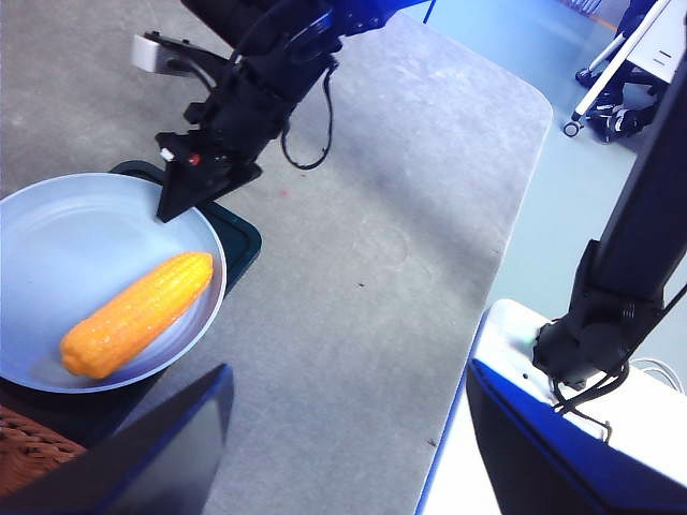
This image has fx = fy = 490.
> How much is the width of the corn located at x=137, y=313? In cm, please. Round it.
4
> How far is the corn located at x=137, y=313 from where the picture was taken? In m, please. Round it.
0.38
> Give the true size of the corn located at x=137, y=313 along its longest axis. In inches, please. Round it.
5
